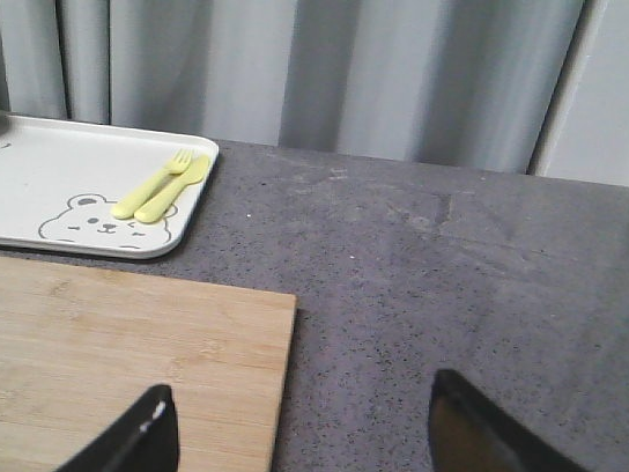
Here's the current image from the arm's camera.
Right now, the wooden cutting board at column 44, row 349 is 30.2 centimeters from the gripper tips.
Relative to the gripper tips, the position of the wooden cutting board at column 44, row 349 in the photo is higher.
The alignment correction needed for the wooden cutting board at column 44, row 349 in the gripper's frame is 16.7 centimeters left and 11.0 centimeters down.
